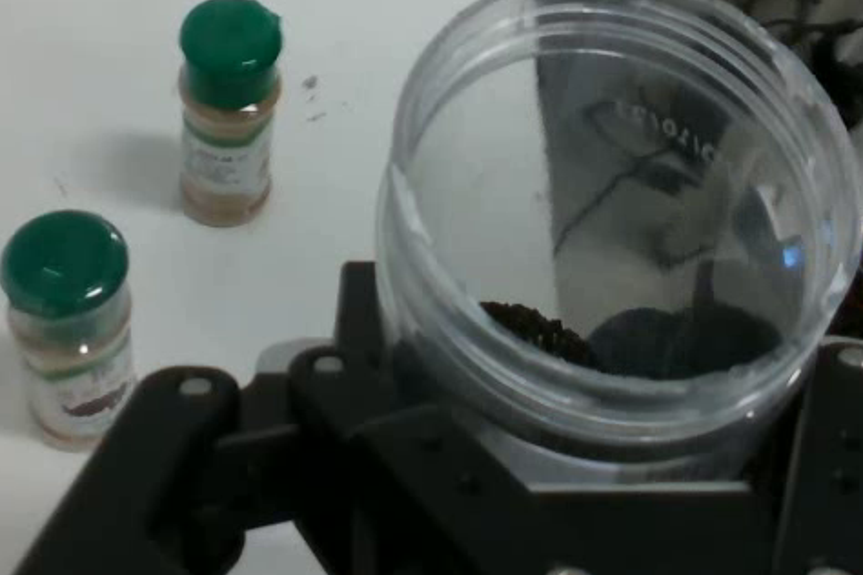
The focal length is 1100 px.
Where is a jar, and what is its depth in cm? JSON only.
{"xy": [66, 262], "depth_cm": 32.6}
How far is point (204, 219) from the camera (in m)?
0.454
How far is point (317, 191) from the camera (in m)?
0.471
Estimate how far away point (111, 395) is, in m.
0.377
